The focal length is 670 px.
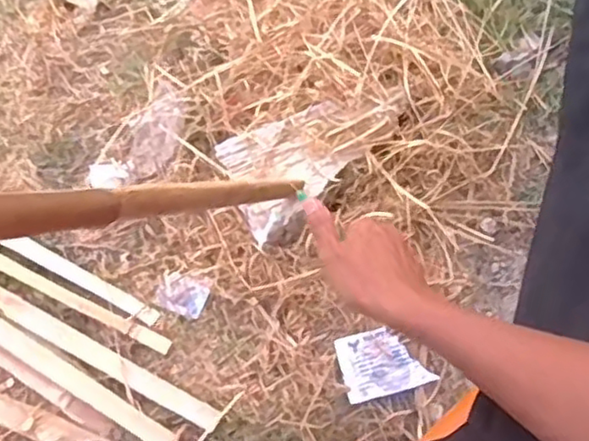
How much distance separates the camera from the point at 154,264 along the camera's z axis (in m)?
0.84

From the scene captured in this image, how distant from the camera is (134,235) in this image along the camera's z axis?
0.86 m

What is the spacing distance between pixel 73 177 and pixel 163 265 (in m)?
0.18

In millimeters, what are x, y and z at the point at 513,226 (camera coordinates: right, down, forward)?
(254, 7, 748)

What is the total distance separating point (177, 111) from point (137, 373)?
12.22 inches

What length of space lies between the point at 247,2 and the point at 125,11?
0.616 feet

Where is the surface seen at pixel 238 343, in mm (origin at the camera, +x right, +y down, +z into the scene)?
(-59, 140, 795)

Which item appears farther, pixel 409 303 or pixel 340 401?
pixel 340 401

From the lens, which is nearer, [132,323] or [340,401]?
[340,401]

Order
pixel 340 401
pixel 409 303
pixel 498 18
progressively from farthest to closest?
pixel 498 18 > pixel 340 401 > pixel 409 303

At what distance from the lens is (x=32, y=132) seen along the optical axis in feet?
3.05

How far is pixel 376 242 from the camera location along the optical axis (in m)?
0.54

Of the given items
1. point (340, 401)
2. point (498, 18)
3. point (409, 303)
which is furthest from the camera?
point (498, 18)

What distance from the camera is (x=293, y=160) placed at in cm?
77.8

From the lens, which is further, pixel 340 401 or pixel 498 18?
pixel 498 18

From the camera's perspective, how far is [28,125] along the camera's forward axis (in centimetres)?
93.3

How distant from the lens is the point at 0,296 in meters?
0.87

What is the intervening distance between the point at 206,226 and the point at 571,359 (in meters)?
0.52

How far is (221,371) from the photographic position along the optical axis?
789mm

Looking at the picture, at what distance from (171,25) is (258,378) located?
0.47m

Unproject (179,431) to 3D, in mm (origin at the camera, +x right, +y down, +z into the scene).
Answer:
(-119, 231, 776)

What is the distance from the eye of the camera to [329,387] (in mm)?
726

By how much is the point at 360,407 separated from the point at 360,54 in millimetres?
397
